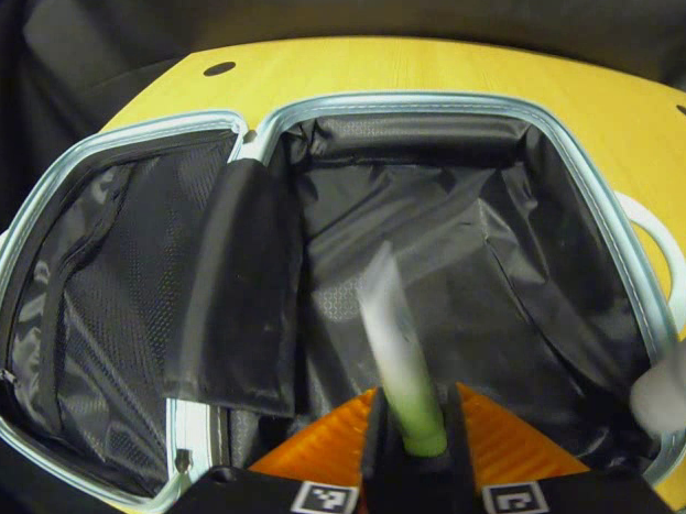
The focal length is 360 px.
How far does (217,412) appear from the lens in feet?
0.434

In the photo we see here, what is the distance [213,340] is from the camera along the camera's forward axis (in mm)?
145

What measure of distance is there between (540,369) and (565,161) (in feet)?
0.537

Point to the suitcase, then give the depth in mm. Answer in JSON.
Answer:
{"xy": [596, 201], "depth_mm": 176}

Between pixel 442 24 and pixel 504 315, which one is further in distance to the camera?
pixel 442 24

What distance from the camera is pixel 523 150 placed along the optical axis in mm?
245

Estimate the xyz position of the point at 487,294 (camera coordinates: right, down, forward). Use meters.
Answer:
(0.092, 0.028, 0.212)

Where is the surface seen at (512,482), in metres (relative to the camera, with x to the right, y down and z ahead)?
(0.038, 0.065, 0.063)

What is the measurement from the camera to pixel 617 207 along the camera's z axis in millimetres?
165

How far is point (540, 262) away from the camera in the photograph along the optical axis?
0.703 ft

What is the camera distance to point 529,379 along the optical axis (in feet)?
0.569

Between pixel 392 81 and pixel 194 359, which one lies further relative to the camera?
pixel 392 81

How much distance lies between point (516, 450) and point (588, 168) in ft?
0.680

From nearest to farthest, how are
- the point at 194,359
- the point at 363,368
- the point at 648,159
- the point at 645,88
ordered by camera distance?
the point at 194,359 < the point at 363,368 < the point at 648,159 < the point at 645,88

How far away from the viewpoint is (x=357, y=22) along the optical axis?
0.462 meters

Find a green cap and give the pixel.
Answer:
[402,356]

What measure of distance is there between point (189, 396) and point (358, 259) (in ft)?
0.481

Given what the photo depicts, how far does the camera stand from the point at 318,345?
0.675 ft

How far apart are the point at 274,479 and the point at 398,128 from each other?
253 mm
